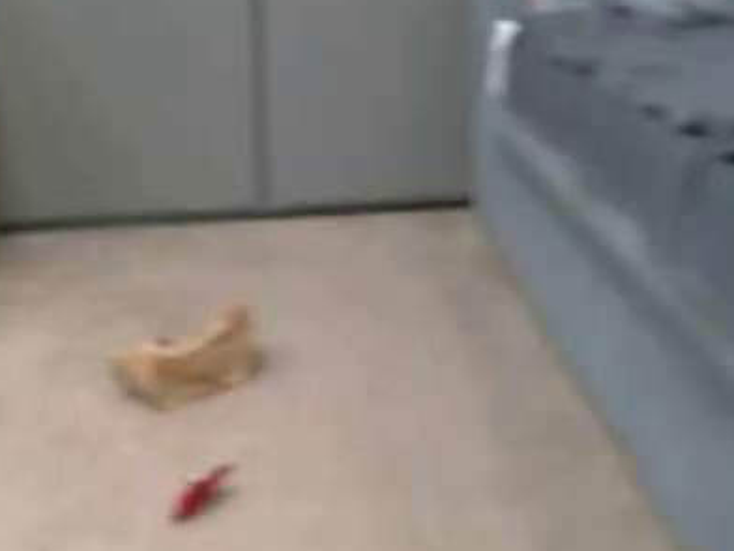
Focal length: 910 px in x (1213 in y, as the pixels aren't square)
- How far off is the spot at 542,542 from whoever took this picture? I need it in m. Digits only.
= 0.890
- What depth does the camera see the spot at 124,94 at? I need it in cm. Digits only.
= 174.8
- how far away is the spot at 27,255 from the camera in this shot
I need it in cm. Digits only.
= 166.1
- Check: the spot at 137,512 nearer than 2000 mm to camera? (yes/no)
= yes
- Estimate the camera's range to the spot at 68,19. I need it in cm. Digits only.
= 169.2
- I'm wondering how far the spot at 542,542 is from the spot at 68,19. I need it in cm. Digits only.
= 122.6
